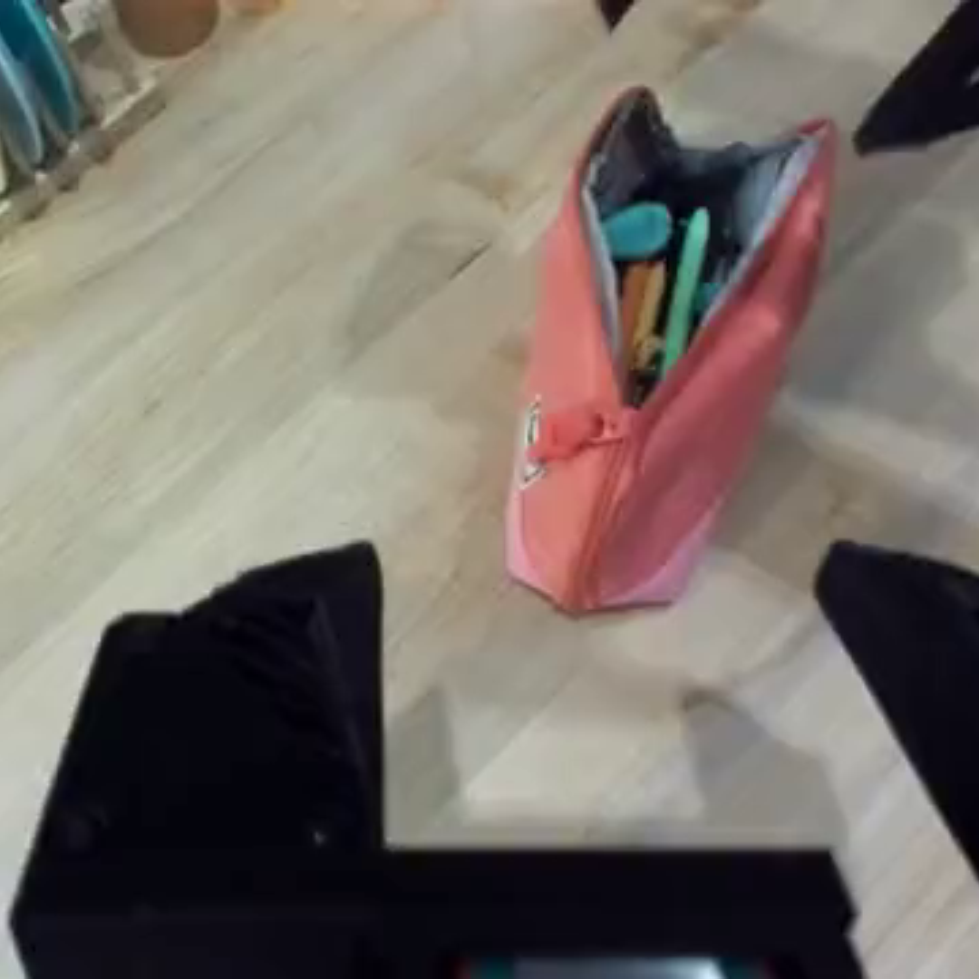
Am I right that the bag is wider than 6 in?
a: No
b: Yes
a
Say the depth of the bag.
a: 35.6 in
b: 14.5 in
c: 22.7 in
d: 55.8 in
b
